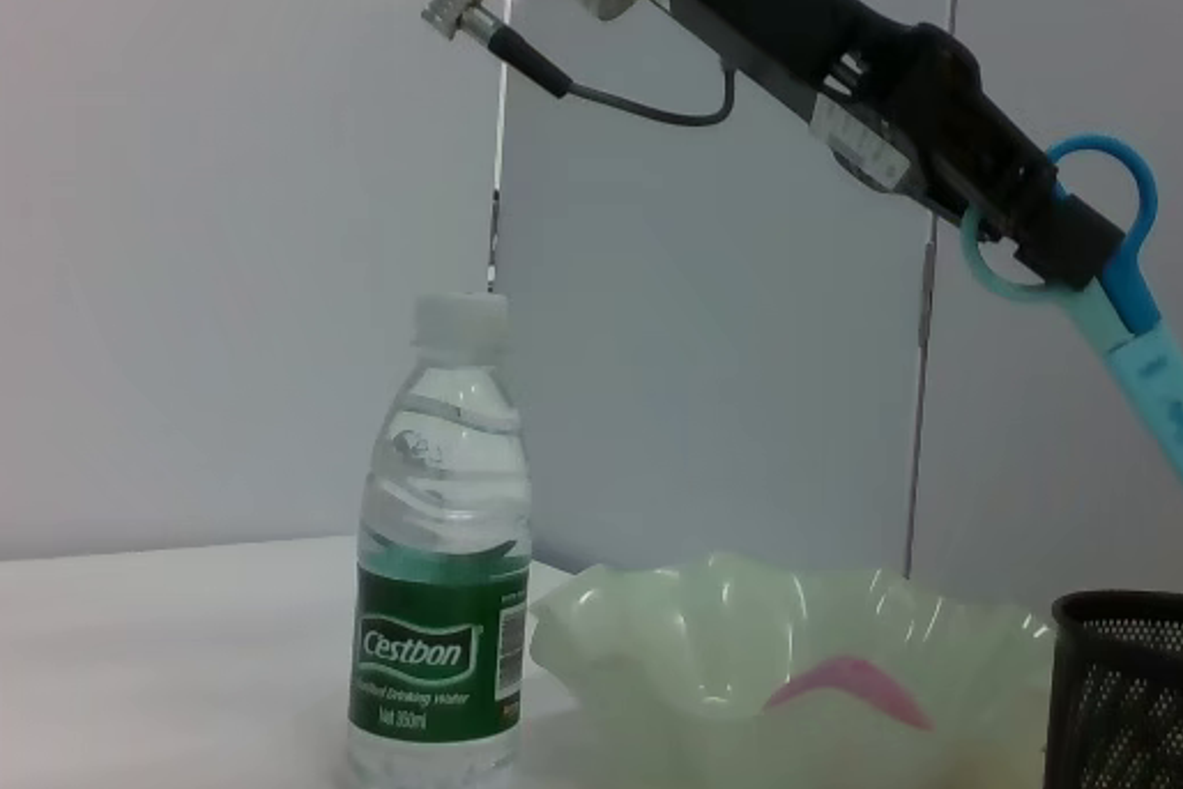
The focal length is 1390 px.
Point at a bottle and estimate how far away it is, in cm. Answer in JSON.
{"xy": [445, 511], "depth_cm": 46.6}
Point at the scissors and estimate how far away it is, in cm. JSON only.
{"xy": [1115, 316], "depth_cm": 39.8}
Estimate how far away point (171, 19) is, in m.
0.834
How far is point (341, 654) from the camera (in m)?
0.659
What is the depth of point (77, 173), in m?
0.810
